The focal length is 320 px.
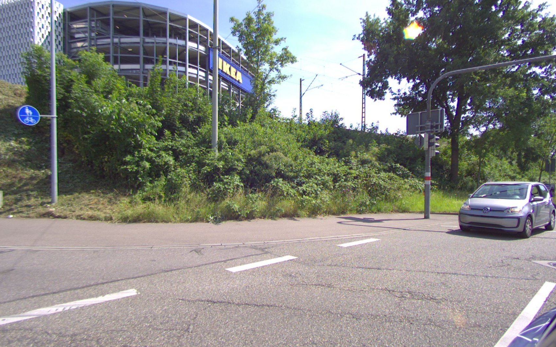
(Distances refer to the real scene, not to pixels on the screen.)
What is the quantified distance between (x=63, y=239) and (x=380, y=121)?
22889mm

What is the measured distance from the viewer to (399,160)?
21063 mm

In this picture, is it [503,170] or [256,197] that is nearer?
[256,197]

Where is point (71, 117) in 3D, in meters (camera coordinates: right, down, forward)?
(-8.92, -2.32, 13.69)

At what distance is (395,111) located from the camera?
112 feet

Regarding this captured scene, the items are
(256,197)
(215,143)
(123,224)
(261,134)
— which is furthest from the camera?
(261,134)

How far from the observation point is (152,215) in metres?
9.95

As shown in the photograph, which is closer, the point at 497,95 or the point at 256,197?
the point at 256,197

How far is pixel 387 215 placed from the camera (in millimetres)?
12883

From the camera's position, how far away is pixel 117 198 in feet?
36.5

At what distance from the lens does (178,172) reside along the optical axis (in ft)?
37.9

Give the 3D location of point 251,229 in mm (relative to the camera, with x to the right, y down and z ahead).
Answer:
(-742, 1511, 9064)

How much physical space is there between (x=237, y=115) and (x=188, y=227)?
10772 millimetres

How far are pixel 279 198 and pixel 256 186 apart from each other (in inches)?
40.9

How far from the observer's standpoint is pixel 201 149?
1259cm

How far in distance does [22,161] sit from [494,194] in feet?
55.8

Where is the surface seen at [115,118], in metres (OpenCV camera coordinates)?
(-6.57, -2.14, 12.92)

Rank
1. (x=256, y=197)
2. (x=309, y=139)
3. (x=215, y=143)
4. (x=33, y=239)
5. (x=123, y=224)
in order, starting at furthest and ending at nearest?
(x=309, y=139), (x=215, y=143), (x=256, y=197), (x=123, y=224), (x=33, y=239)

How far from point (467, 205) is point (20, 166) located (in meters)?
15.6

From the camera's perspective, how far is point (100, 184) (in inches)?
496

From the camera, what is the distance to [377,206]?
14.4 metres

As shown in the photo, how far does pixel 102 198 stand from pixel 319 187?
317 inches

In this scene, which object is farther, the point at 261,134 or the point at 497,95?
the point at 497,95
